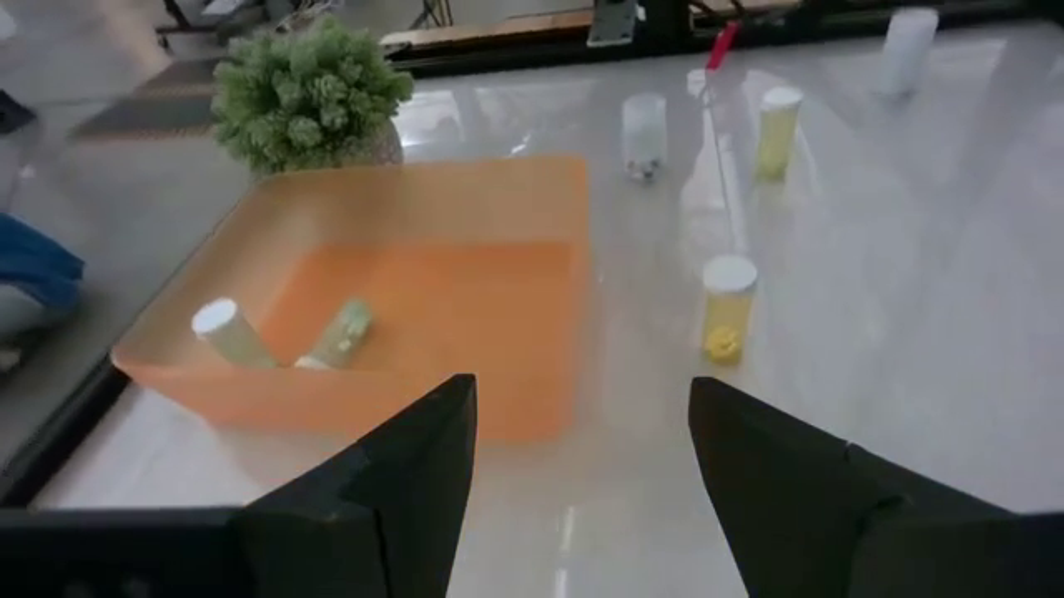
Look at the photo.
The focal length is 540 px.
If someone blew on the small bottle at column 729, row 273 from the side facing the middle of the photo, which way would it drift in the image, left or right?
right

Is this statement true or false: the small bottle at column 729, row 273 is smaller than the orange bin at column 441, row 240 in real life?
true

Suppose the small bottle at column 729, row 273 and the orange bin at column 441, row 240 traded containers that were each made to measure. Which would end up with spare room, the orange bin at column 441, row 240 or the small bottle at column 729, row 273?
the small bottle

